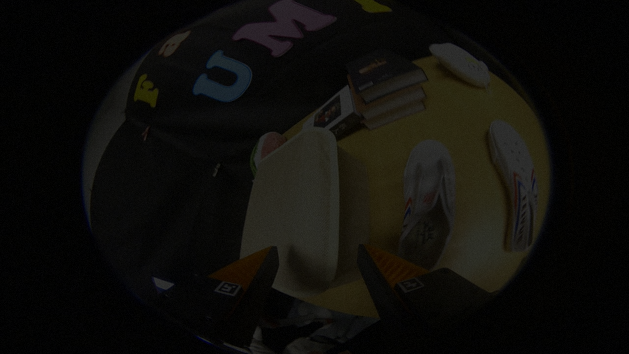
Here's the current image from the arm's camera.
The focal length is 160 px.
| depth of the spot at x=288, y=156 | 27.1 cm |
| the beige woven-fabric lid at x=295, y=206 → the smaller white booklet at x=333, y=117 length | 33.6 cm |
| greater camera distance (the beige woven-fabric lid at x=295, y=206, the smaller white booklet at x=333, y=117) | the smaller white booklet |
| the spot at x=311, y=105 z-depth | 74.6 cm |
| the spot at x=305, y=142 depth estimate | 24.8 cm |
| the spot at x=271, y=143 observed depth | 66.7 cm |
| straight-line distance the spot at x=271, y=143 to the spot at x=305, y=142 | 47.5 cm |
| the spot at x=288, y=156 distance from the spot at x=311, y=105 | 62.8 cm |
